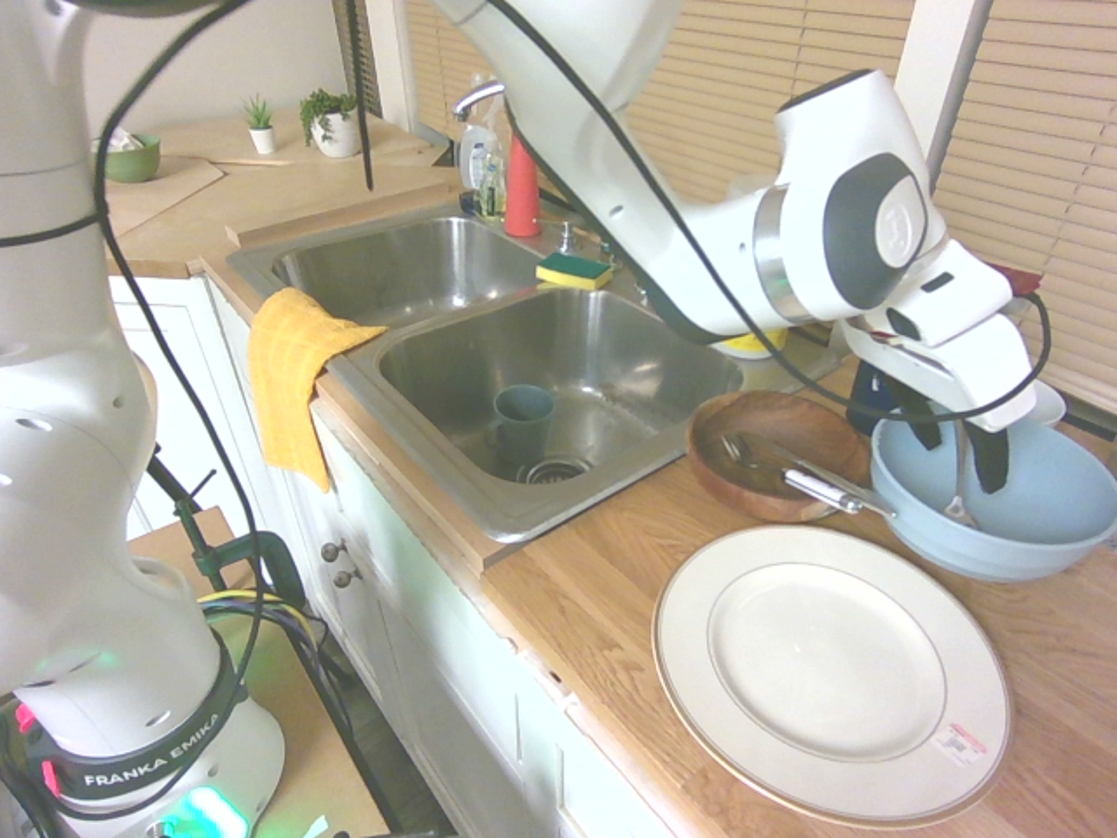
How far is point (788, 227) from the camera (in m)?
0.417
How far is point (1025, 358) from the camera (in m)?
0.458
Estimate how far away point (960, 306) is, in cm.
45.4
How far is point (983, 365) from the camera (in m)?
0.459
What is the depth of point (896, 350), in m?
0.560
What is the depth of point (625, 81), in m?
0.335
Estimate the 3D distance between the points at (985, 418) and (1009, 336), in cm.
6.1
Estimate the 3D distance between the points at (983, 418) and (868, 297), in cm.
14.9
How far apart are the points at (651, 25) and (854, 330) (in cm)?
39.3
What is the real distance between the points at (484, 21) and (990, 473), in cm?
50.0
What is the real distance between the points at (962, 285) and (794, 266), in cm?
13.7
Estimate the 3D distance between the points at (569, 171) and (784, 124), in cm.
16.0
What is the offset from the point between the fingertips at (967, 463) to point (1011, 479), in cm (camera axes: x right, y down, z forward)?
0.8, 1.0, -4.7
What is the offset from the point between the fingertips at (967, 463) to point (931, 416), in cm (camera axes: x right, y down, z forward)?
-1.9, -4.2, 2.4
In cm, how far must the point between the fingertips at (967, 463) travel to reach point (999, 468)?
5.7
